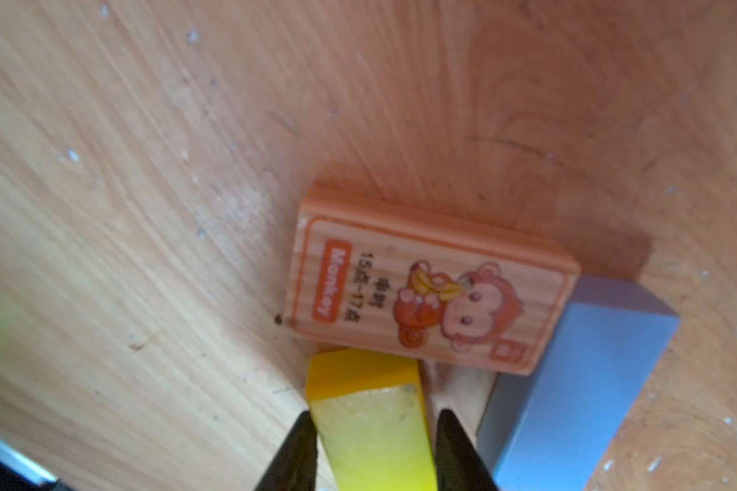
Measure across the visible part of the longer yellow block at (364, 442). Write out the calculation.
Real size ~ 2.7 cm
Opposite edges: (325, 449), (427, 432)
Size in the image = sqrt((427 - 325)**2 + (449 - 432)**2) = 103 px
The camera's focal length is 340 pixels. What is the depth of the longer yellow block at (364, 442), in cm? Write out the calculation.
Distance = focal length * real size / size in the image = 340 * 2.7 / 103 = 8.9 cm
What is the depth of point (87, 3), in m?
0.063
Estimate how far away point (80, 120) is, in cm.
7.1
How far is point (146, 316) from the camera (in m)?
0.089
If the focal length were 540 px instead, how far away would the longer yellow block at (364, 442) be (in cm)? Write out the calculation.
Distance = focal length * real size / size in the image = 540 * 2.7 / 103 = 14.2 cm
